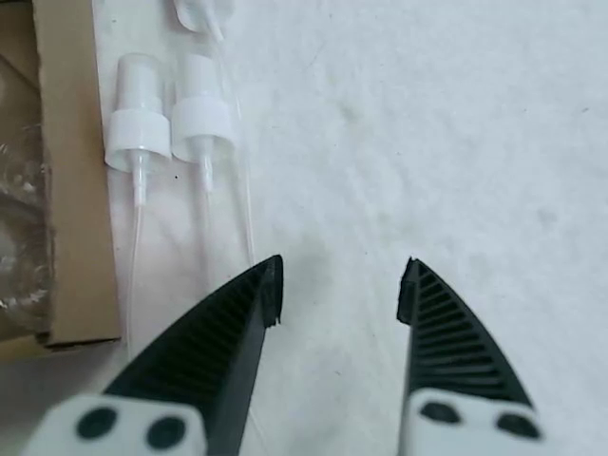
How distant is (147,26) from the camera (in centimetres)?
19.2

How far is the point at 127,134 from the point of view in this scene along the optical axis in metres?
0.160

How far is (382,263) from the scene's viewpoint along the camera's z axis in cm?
17.0

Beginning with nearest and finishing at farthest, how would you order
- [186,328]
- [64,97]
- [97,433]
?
[97,433] → [186,328] → [64,97]

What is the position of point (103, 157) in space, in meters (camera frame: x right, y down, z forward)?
(-0.084, -0.029, 0.173)

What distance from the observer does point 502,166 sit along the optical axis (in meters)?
0.180

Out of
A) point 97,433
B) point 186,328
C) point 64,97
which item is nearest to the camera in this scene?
point 97,433

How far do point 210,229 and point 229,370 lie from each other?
90 mm

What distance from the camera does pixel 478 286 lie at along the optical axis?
0.552 feet

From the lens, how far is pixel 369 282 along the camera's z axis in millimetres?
168

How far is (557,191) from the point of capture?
178 millimetres

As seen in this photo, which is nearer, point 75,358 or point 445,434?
point 445,434

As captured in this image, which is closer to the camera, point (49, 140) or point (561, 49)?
point (49, 140)

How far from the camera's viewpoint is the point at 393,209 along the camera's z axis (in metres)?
0.175

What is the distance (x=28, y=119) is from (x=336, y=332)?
0.485ft

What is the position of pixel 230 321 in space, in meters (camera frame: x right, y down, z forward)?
(-0.021, 0.023, 0.108)

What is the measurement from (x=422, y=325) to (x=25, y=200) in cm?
15.5

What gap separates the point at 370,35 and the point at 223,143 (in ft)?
0.279

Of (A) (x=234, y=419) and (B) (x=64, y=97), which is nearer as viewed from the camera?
(A) (x=234, y=419)

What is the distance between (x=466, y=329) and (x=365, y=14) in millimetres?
155

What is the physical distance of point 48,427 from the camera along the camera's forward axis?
0.070 meters

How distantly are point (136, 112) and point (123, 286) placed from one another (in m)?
0.067

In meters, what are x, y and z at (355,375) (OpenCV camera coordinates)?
(0.016, 0.055, 0.160)
